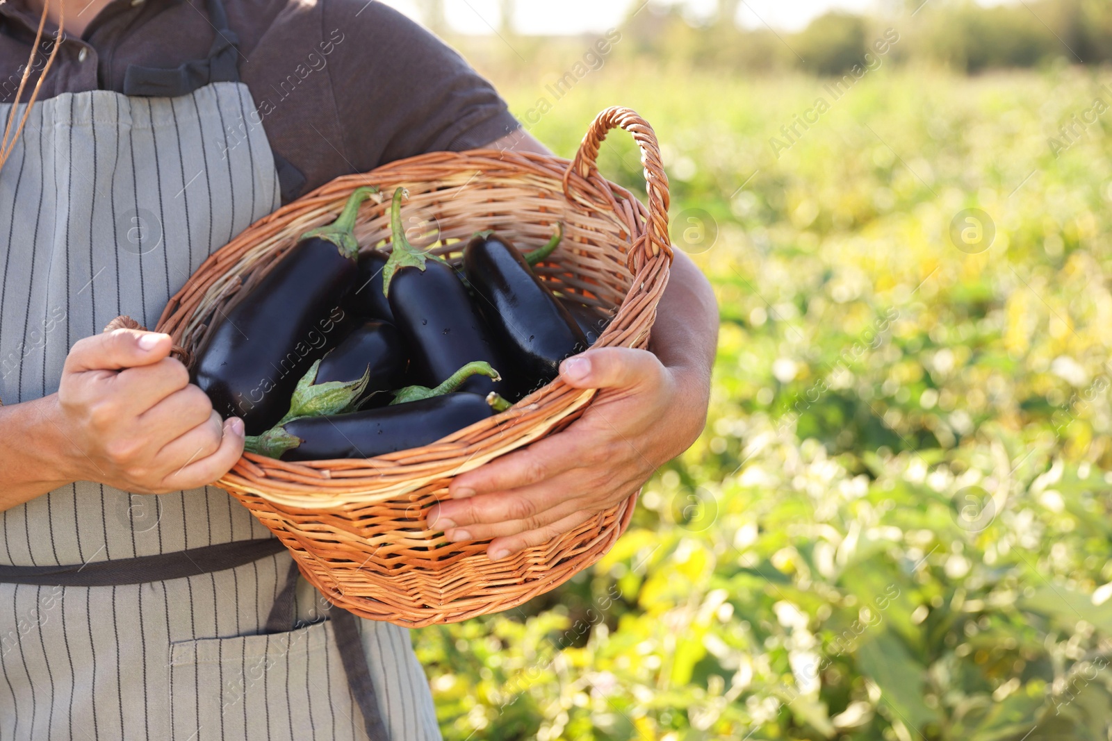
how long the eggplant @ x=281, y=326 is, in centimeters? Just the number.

19.6

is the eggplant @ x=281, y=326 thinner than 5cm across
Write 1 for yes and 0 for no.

0

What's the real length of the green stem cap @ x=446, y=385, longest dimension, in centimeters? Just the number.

7.5

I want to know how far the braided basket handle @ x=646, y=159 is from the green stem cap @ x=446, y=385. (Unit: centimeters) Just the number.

20.8

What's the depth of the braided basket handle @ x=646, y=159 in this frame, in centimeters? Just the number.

81.5

